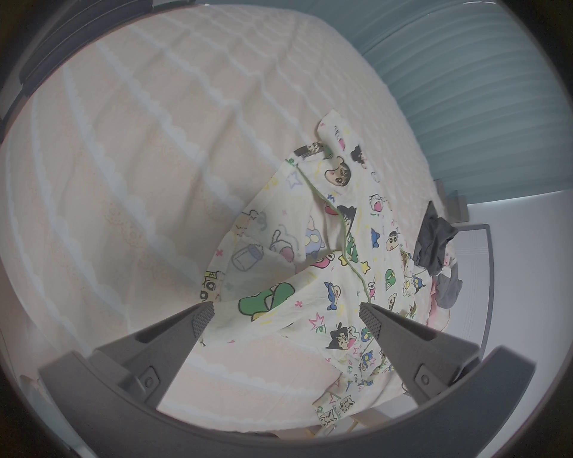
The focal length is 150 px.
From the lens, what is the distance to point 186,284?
122 millimetres

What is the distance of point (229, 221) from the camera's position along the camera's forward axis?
15.0 cm

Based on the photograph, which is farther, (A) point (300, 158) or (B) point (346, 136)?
(B) point (346, 136)

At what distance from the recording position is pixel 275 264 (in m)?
0.167

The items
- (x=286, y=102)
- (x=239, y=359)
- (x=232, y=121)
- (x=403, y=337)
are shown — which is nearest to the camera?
(x=403, y=337)

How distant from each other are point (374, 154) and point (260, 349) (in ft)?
1.458

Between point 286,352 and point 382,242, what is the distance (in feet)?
0.822

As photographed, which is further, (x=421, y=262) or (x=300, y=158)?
(x=421, y=262)

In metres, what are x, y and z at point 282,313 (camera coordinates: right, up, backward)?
(-0.003, -0.084, -0.142)

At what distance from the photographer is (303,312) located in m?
0.159

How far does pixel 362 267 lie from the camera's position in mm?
238

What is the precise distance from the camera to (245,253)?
154 millimetres

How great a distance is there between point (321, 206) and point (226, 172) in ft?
0.432

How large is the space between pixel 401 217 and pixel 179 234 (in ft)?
1.621

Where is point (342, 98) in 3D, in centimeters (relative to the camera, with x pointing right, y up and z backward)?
(13.7, 31.8, -29.2)

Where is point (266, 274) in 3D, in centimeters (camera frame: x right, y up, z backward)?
(-2.1, -4.8, -16.0)

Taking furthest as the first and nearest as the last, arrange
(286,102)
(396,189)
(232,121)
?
(396,189) → (286,102) → (232,121)

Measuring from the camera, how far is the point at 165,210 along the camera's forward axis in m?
0.118

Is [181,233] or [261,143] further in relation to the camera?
[261,143]

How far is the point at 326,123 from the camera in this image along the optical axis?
21.1 centimetres

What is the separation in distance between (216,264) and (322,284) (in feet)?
0.423

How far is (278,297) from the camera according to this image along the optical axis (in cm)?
13.3

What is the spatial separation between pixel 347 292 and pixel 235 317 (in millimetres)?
175
